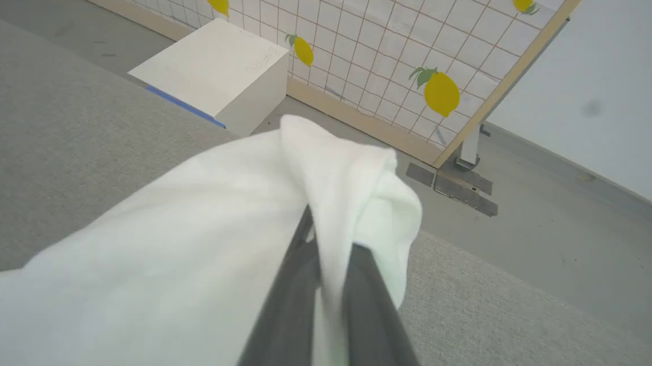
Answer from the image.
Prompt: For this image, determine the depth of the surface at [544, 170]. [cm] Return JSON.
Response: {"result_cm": 86.2}

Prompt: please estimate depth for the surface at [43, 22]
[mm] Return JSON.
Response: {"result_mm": 824}

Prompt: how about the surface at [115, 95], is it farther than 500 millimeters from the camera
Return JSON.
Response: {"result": false}

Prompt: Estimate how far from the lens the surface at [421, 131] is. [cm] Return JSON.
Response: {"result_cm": 70.2}

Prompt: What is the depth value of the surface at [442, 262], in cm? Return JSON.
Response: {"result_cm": 23.0}

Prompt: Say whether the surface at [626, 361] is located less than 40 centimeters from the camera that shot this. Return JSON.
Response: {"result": true}

